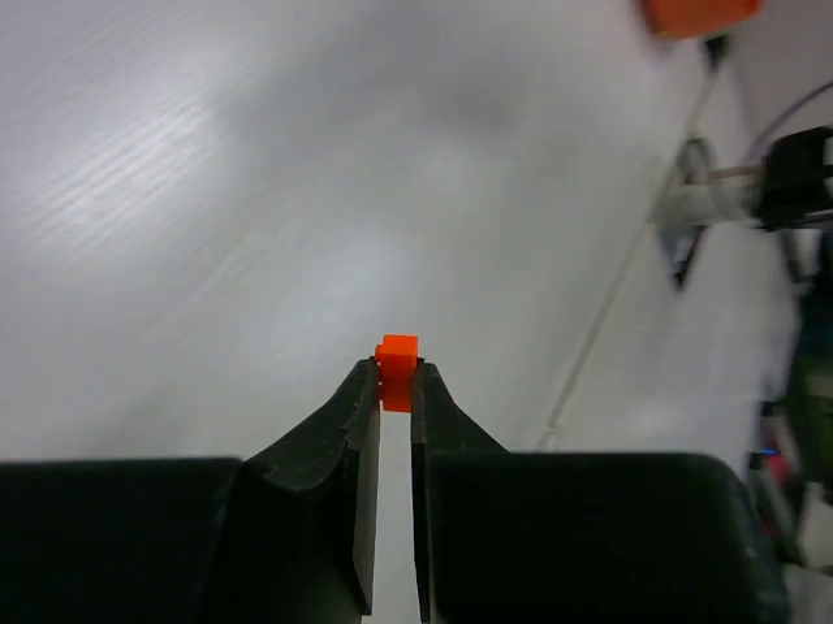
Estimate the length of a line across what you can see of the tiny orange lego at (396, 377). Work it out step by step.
Actual size ≈ 2.3 cm
Edge pixels: (396, 334), (396, 411)
Apparent size = 411 − 334 = 77 px
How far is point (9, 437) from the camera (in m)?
0.203
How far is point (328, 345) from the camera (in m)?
0.303
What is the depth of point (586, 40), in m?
0.506
